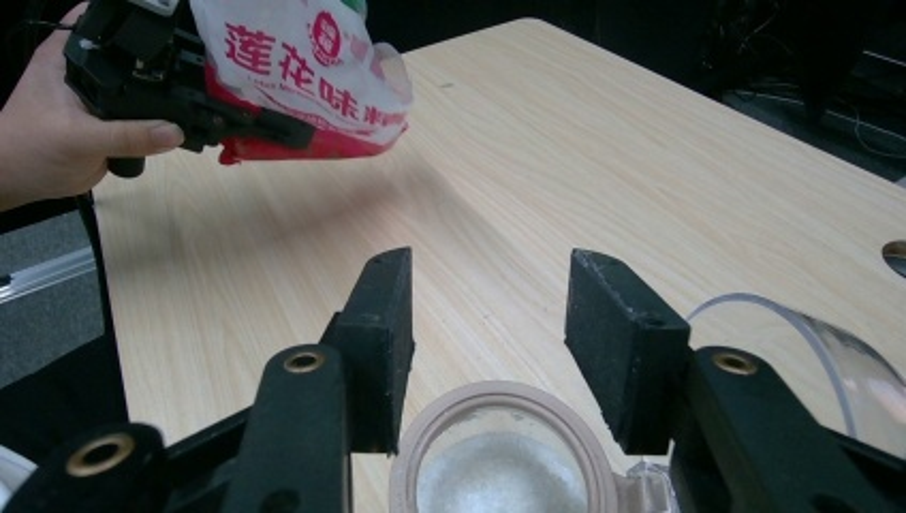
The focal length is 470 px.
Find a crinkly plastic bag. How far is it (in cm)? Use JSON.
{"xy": [298, 63], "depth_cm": 30.0}
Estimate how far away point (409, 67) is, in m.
0.581
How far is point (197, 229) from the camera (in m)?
0.392
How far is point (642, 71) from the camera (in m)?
0.555
